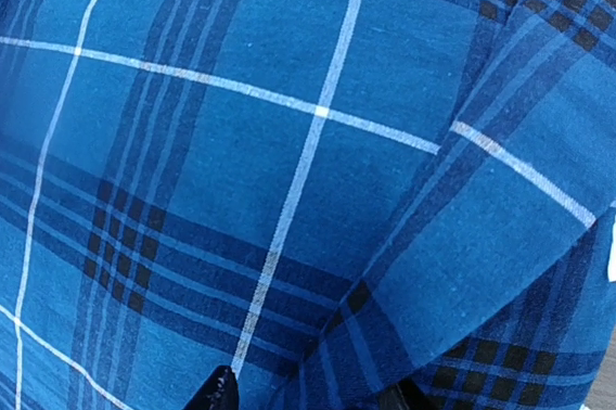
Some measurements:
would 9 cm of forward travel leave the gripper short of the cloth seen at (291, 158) No
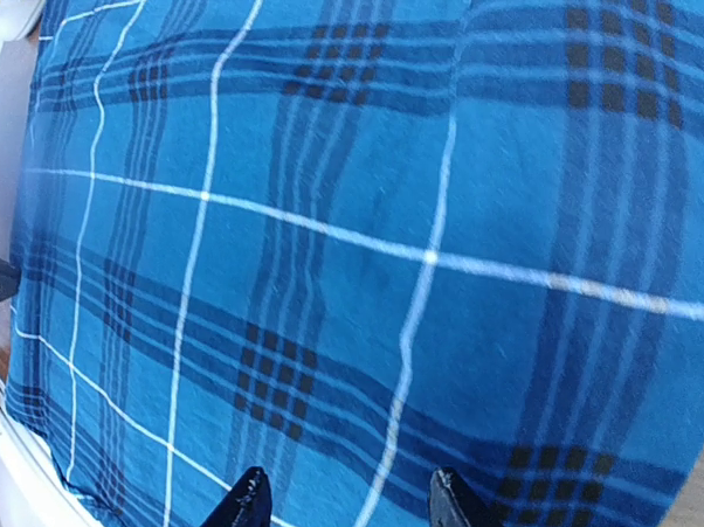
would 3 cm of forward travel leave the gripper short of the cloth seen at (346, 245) Yes
